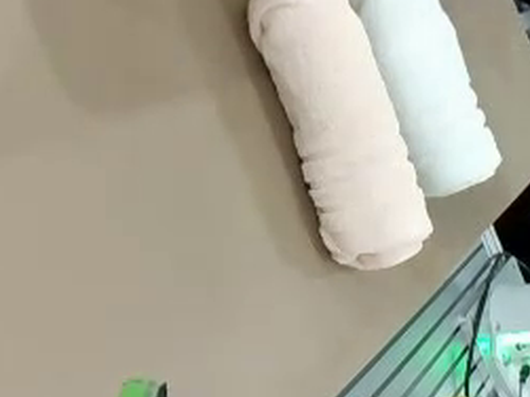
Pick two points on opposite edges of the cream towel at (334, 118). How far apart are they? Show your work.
True size ≈ 7.0 cm
Edge pixels: (294, 133), (390, 100)
Size in pixels = √((390 − 294)² + (133 − 100)²) = 102 px
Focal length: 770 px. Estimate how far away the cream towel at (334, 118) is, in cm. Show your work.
Depth = focal length × true size / size in pixels = 770 × 7.0 / 102 = 52.8 cm
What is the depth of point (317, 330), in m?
0.505
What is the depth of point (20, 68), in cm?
35.9
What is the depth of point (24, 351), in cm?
31.8
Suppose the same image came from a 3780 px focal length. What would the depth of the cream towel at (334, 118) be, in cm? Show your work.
Depth = focal length × true size / size in pixels = 3780 × 7.0 / 102 = 259.4 cm
